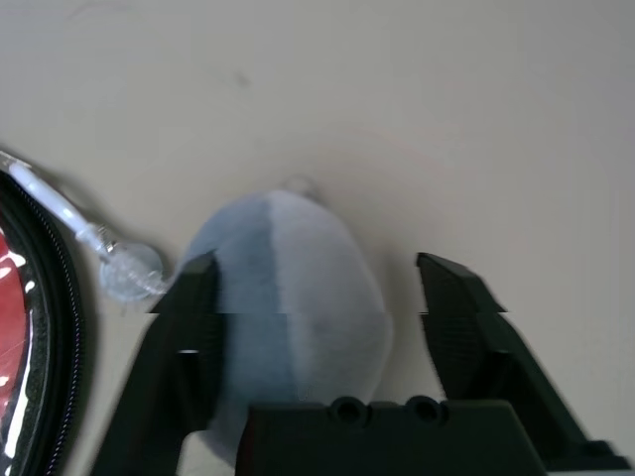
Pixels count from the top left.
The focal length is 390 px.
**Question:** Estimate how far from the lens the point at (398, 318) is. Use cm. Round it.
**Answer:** about 19 cm

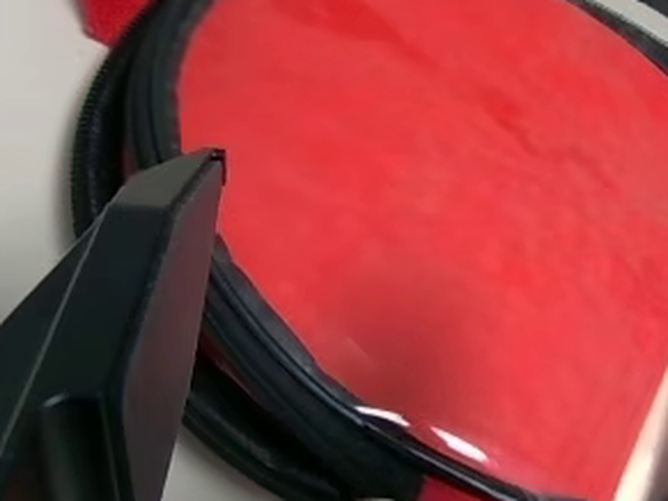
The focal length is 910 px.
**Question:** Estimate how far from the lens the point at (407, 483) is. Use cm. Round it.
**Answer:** about 19 cm

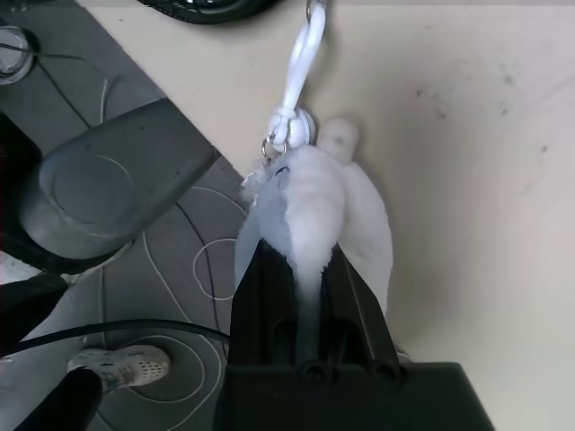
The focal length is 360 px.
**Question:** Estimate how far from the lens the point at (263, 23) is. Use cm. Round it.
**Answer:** about 17 cm

